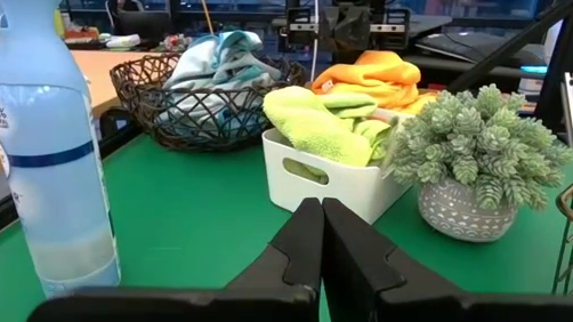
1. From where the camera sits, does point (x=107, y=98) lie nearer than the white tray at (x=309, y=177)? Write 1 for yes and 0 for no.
0
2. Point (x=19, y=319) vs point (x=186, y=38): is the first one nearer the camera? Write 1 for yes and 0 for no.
1
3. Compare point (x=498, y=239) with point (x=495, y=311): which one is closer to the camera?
point (x=495, y=311)
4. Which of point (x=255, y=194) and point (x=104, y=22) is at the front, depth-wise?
Point (x=255, y=194), by the look of it.
